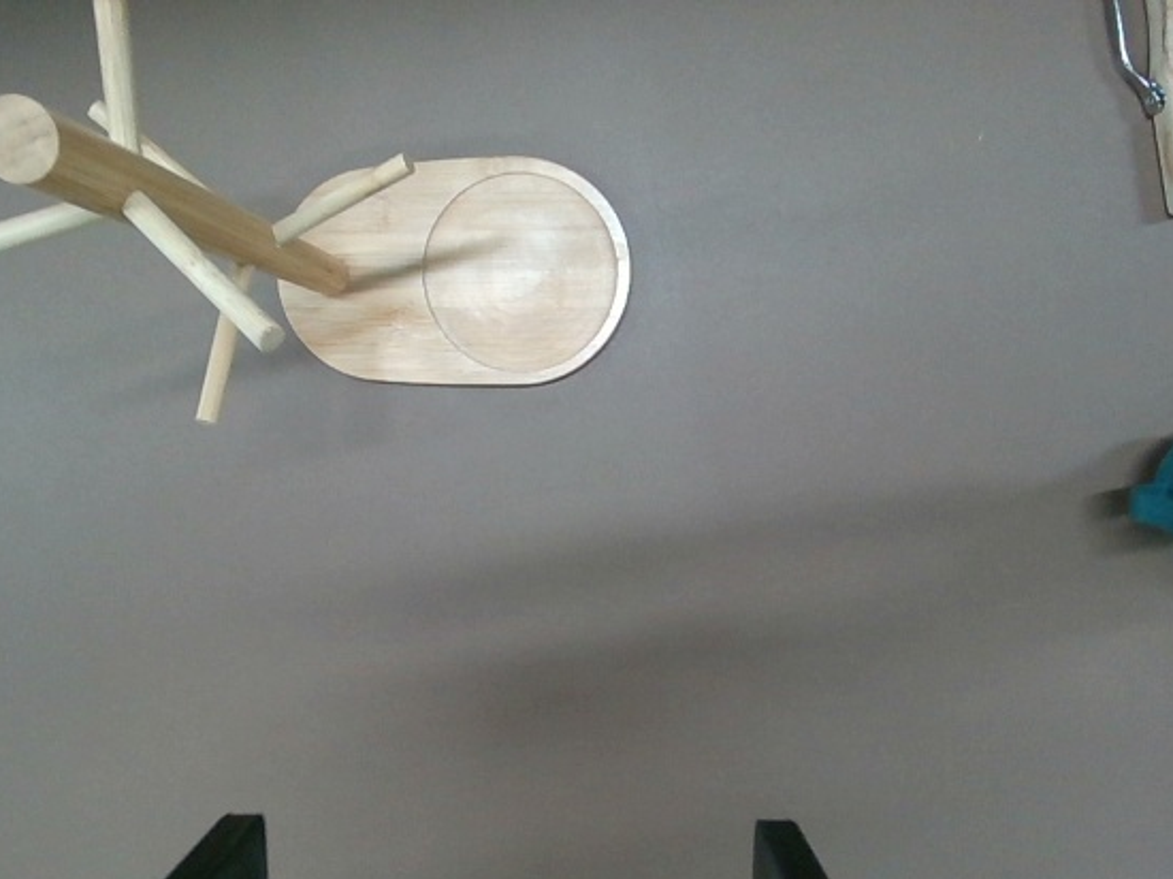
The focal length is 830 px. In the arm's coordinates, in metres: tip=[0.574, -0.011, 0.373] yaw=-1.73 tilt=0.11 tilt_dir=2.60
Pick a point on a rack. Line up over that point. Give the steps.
Rack: at (463, 278)
Where the gripper would land: (572, 508)
Gap right in the image ≈ -0.063 m
Gap up in the image ≈ 0.146 m
Image right, in the arm's axes = (cos(yaw), sin(yaw)) = (cos(-1.73), sin(-1.73)) = (-0.159, -0.987)
Image up, in the arm's axes = (-sin(yaw), cos(yaw)) = (0.987, -0.159)
Move = gap right * image right + gap up * image up = -0.063 * (-0.159, -0.987) + 0.146 * (0.987, -0.159) = (0.154, 0.039) m
Target = tip + move = (0.574, -0.011) + (0.154, 0.039) = (0.728, 0.028) m
Length of the move = sqrt(0.154^2 + 0.039^2) = 0.159 m
Lined up already (within 0.02 m)? 0.159 >= 0.02, so no
